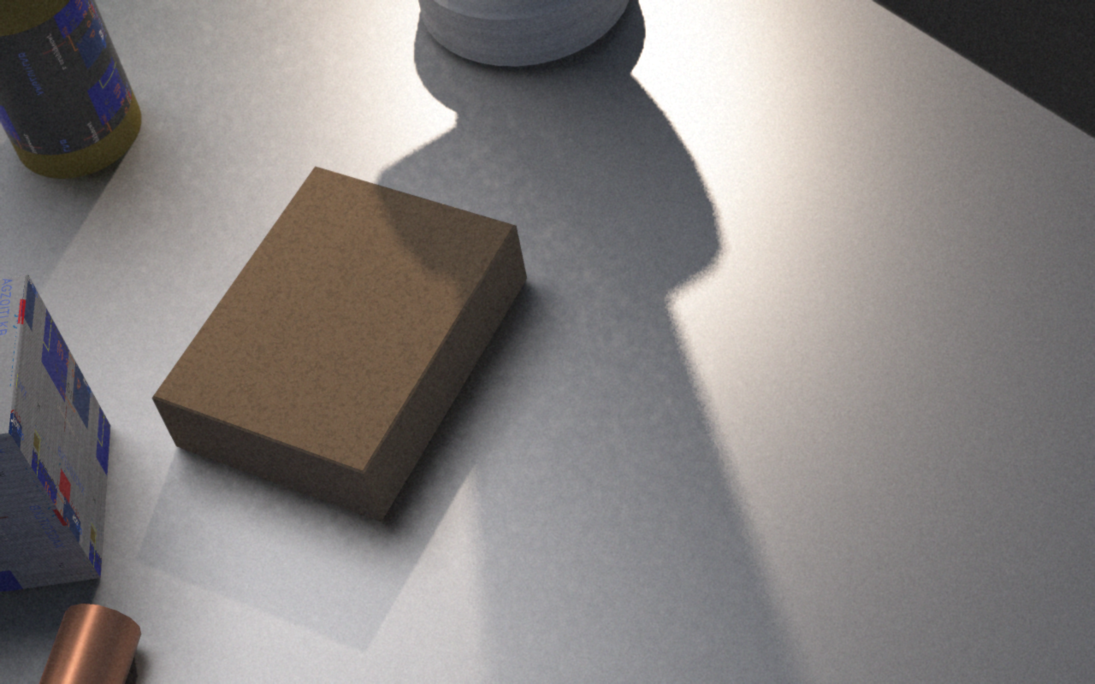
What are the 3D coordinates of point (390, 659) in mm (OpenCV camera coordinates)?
(-54, 109, 634)

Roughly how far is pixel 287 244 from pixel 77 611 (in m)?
0.162

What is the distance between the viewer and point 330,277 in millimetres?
696

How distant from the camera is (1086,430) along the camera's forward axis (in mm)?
656

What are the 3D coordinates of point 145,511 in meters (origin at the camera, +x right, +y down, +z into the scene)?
(-0.148, 0.062, 0.683)

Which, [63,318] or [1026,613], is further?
[63,318]

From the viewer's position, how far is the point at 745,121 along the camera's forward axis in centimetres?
76.4

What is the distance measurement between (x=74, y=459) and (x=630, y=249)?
0.227 m

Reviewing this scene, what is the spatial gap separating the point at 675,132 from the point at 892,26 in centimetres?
10.7

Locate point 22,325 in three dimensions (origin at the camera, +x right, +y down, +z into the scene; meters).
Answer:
(-0.176, -0.006, 0.622)

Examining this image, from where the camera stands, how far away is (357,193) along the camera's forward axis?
2.362 ft

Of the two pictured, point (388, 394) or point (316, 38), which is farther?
point (316, 38)

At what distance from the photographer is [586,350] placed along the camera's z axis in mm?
703

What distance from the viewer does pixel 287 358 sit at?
2.215ft

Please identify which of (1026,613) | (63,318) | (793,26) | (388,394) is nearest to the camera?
(1026,613)

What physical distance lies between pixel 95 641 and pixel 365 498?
104 mm

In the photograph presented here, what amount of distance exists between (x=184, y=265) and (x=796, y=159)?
25.1 cm

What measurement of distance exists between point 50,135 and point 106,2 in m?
0.112

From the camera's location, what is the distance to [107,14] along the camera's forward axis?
85.1 centimetres

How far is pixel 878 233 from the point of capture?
2.363 feet

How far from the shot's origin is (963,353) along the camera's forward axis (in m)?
0.682

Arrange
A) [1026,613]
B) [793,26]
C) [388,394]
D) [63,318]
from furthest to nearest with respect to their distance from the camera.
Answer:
[793,26] → [63,318] → [388,394] → [1026,613]

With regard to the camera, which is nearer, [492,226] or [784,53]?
[492,226]
